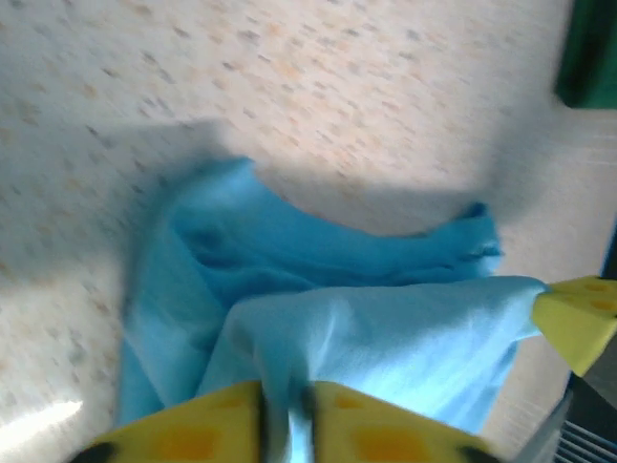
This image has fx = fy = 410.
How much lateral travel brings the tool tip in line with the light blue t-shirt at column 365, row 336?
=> Right 0.025 meters
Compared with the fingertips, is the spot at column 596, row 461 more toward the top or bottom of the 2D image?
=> Bottom
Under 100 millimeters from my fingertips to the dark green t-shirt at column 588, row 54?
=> No
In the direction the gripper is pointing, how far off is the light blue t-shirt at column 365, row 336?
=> About 0.036 meters
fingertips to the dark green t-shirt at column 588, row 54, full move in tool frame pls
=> Right 0.195 meters, up 0.068 meters and forward 0.230 meters
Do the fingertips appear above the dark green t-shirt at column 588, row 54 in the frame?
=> No
